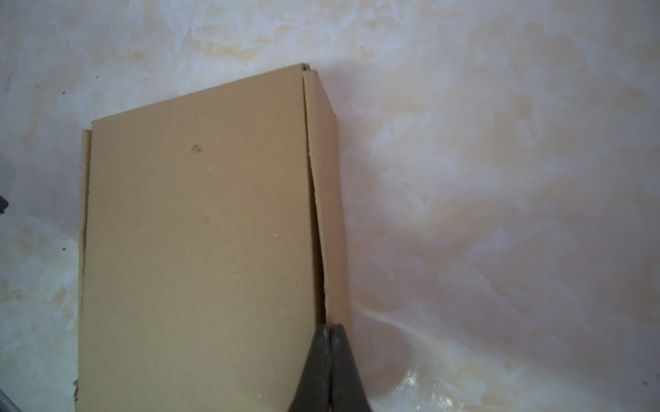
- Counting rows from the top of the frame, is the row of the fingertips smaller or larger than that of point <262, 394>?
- smaller
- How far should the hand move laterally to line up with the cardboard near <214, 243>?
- left by 2.2 inches
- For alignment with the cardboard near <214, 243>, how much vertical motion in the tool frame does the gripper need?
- up by 0.8 inches
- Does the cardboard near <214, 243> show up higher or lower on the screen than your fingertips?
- higher
